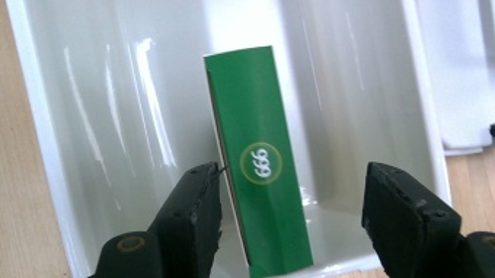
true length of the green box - 8.9cm
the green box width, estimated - 2.5cm
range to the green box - 12.3cm
